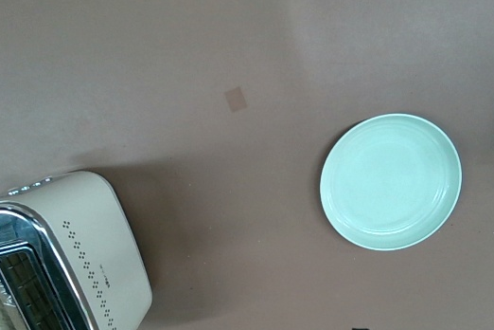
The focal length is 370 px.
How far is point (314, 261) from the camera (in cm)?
57.7
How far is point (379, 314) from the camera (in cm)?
60.1
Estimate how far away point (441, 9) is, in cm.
47.2
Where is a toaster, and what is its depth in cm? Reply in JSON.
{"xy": [53, 243], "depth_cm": 38.6}
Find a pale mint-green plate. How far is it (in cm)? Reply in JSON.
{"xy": [390, 183], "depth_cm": 53.2}
